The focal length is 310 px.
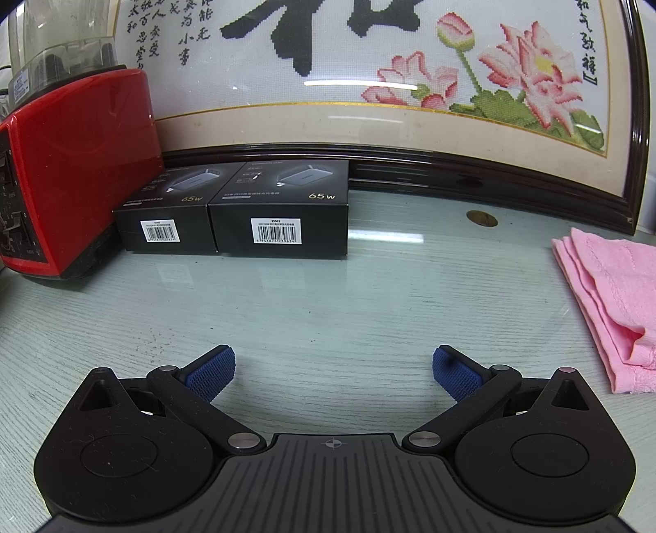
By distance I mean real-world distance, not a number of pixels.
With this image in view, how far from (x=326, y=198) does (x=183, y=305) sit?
12.4cm

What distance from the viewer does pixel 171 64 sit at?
279 millimetres

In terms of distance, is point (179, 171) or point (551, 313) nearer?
point (551, 313)

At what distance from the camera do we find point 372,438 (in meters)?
0.06

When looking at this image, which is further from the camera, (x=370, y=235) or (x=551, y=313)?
(x=370, y=235)

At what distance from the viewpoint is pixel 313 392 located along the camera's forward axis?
0.478ft

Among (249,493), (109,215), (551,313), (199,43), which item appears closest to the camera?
(249,493)

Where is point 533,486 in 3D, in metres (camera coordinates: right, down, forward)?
(0.037, 0.039, 0.038)

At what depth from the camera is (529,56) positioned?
0.738 ft

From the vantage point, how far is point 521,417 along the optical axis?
0.196 feet

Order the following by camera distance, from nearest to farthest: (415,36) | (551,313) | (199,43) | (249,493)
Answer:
(249,493) → (551,313) → (415,36) → (199,43)

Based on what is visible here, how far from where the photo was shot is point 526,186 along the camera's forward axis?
0.29 m

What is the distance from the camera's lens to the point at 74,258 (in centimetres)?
18.2

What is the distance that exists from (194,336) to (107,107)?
221 millimetres

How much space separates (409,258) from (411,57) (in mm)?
221

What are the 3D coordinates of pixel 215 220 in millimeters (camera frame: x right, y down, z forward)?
(-89, -43, 212)

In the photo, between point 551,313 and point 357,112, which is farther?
point 357,112

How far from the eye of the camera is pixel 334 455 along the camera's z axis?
2.19 inches

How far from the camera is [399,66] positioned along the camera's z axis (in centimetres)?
26.3

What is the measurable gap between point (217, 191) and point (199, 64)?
0.700 feet

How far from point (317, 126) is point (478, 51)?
204 mm

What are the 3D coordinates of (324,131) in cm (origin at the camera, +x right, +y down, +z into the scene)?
(-1.2, -15.9, 30.6)

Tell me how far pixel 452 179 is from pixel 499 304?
169 mm
